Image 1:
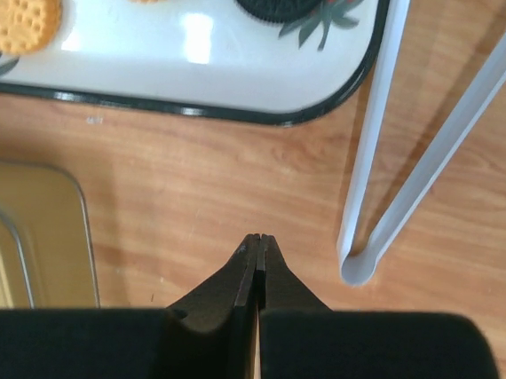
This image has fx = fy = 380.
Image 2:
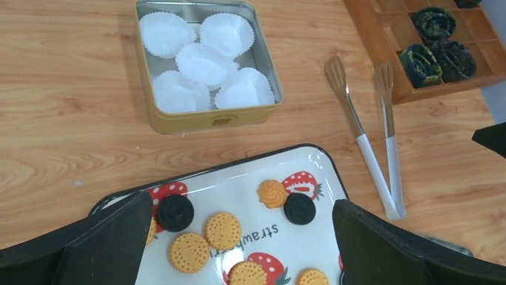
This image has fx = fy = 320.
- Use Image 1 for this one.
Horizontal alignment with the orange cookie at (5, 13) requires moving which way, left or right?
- left
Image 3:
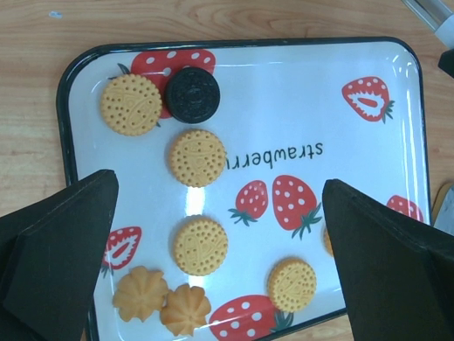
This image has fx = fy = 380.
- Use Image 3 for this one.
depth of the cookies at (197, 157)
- 12.3 inches
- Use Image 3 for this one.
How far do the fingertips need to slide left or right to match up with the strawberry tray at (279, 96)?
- right by 2.1 inches
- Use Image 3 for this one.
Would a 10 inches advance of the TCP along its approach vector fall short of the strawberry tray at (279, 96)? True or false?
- false
